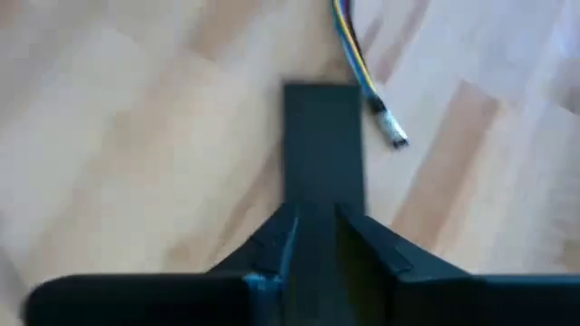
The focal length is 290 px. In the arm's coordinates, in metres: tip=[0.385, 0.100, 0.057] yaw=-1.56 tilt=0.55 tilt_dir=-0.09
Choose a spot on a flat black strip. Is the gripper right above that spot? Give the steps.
Flat black strip: pixel (322, 136)
Where the gripper would land: (301, 215)
Error right in the picture ≈ 0.012 m
Error up in the picture ≈ 0.047 m
Picture right, in the arm's axes = (cos(yaw), sin(yaw)) = (cos(-1.56), sin(-1.56)) = (0.011, -1.000)
Picture up, in the arm's axes = (-sin(yaw), cos(yaw)) = (1.000, 0.011)
Move = error right × picture right + error up × picture up = 0.012 × (0.011, -1.000) + 0.047 × (1.000, 0.011) = (0.047, -0.011) m
Goal = tip + move = (0.385, 0.100) + (0.047, -0.011) = (0.432, 0.089) m
Length of the move = √(0.047² + (-0.011)²) = 0.048 m
Lined up (within 0.02 m)? 0.048 ≥ 0.02, so no
